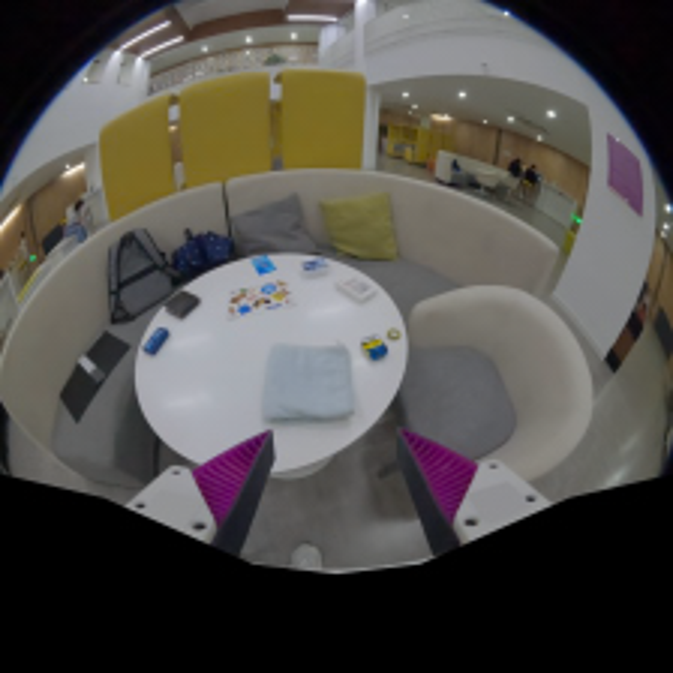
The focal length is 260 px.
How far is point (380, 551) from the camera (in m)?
0.813
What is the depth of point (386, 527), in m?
0.896
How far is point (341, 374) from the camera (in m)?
0.605
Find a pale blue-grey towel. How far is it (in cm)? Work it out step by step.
Position in the image: (301, 383)
Edge pixels: (265, 383), (350, 383)
Size in pixels = 350 − 265 = 85 px
Physical size ≈ 19.3 cm
Distance from the camera = focal length × physical size ÷ size in pixels = 260 × 19.3 ÷ 85 = 59.0 cm
